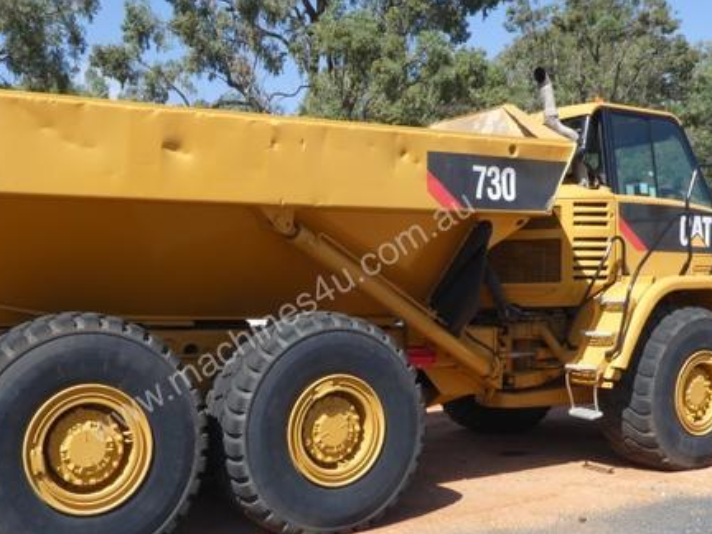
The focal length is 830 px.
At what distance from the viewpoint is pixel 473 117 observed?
6.31 m

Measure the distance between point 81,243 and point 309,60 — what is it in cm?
1909

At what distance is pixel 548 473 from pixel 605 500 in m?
0.78

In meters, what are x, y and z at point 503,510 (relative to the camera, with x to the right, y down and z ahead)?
(0.94, 1.56, 5.34)

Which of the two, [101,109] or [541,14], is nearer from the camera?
[101,109]

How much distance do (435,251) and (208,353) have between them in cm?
160

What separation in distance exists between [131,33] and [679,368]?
66.2ft

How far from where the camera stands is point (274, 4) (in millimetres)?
23935

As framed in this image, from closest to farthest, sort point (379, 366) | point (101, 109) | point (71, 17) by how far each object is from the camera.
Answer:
point (101, 109) → point (379, 366) → point (71, 17)

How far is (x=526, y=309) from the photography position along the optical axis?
652 cm

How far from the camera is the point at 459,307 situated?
5.72 meters

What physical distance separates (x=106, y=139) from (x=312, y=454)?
6.74 ft

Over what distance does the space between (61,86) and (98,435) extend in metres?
27.6

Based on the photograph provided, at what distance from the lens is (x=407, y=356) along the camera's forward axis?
18.6 feet

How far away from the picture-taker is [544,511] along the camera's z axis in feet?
17.5

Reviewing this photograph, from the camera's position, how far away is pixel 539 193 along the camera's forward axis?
5.57 metres

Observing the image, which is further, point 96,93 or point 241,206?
point 96,93

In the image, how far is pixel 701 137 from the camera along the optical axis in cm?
3035

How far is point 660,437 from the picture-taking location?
614 centimetres

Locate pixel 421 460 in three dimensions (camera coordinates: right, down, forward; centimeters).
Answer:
(52, 158, 673)

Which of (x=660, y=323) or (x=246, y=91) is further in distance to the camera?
(x=246, y=91)

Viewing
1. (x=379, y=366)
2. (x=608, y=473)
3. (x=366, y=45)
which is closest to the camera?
(x=379, y=366)

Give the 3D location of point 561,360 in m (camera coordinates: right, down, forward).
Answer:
(1.56, 0.72, 6.47)
